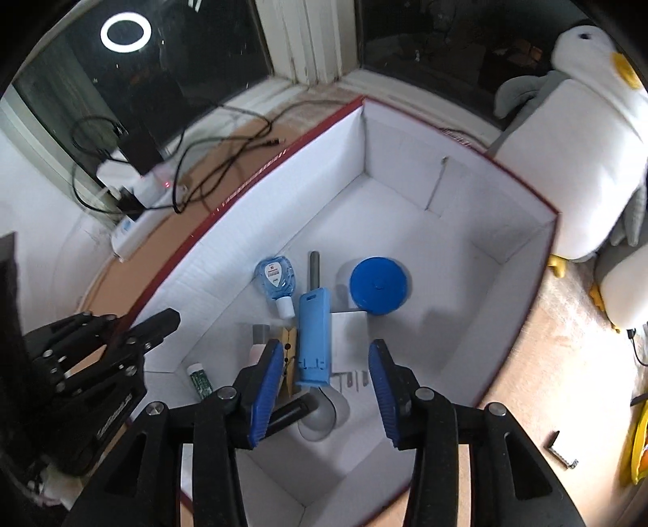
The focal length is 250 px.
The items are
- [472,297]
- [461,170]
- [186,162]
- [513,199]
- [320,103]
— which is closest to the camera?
[513,199]

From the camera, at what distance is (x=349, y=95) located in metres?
0.34

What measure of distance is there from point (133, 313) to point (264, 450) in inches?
6.14

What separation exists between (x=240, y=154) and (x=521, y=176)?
1.131 ft

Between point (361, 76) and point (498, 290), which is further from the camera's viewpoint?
point (361, 76)

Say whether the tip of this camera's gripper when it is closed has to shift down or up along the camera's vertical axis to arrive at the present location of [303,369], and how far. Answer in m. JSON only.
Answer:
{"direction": "down", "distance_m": 0.033}

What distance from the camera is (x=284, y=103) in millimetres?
345

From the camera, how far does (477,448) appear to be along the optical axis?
0.05 meters

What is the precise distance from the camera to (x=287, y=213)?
20.8 cm

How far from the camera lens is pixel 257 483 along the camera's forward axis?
0.15 metres

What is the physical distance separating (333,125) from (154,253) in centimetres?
25.9

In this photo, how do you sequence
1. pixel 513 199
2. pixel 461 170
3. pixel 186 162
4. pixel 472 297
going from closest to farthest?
pixel 513 199 < pixel 461 170 < pixel 472 297 < pixel 186 162

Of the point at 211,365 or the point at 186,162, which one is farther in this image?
the point at 186,162

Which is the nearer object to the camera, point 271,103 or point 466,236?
point 466,236

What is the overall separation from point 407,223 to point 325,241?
84 mm

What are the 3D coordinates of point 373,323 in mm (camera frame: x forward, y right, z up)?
(209, 41, -36)

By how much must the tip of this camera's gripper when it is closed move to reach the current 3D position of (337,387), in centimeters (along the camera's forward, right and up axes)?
(6.5, 0.9, -5.2)

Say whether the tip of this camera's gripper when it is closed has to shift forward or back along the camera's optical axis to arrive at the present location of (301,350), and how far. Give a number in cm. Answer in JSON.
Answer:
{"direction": "forward", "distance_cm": 6.6}

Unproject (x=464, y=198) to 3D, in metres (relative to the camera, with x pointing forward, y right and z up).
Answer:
(0.190, 0.124, 0.074)

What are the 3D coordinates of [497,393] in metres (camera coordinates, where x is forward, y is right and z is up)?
(0.174, 0.160, -0.104)

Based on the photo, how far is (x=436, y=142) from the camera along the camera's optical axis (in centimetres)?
16.4

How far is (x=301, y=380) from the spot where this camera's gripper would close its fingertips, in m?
0.07

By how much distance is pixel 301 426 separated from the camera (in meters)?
0.18

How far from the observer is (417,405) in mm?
68

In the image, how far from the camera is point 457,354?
0.588ft

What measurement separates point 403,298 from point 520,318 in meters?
0.10

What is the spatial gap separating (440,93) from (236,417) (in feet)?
1.51
